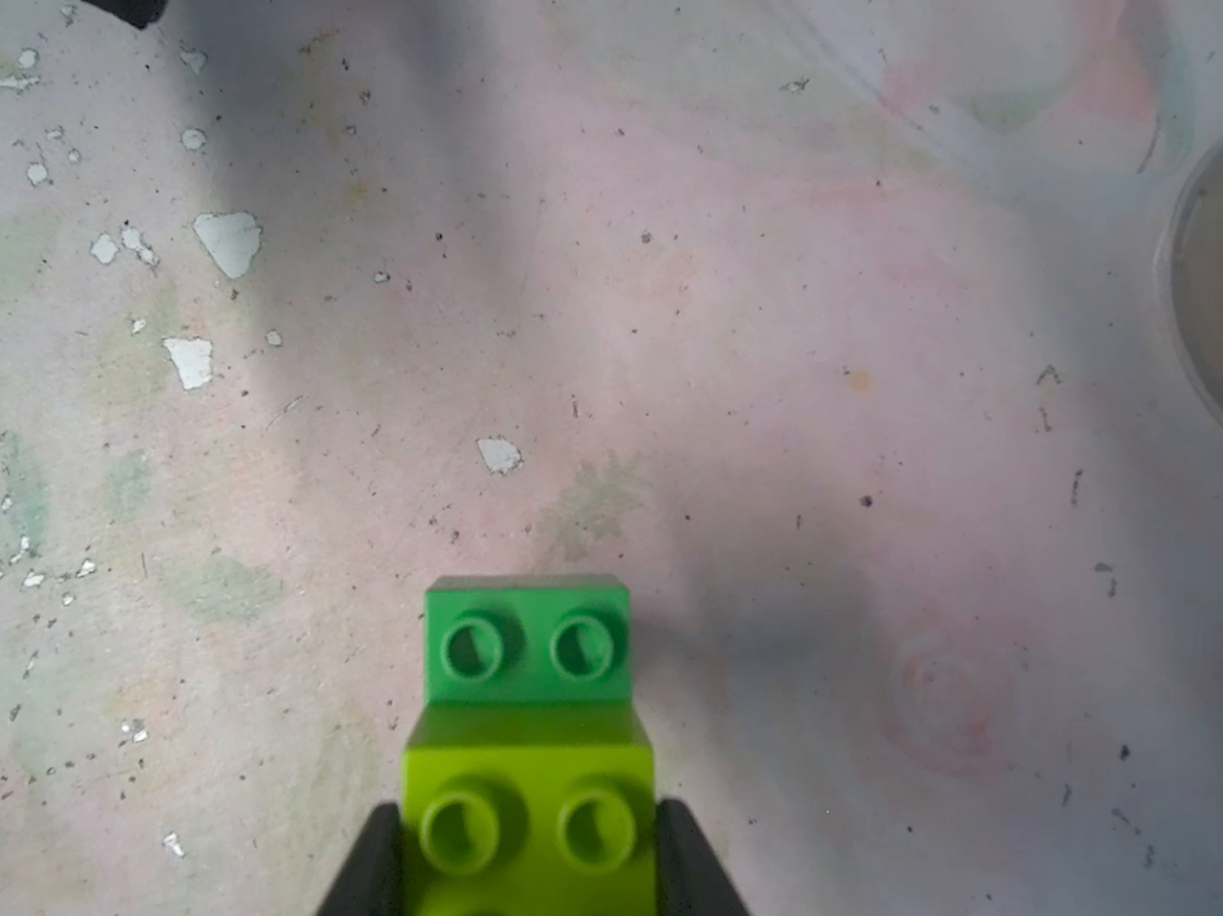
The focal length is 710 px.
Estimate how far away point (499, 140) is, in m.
0.219
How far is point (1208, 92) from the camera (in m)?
0.219
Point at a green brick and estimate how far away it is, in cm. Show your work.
Position in the image: (526, 638)
Endpoints: (426, 641), (628, 639)
Span in the image = √((628 − 426)² + (641 − 639)²) = 202 px
Physical span ≈ 2.8 cm
Distance from the camera = focal length × physical span ÷ span in the image = 710 × 2.8 ÷ 202 = 9.8 cm
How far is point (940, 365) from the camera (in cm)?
21.2
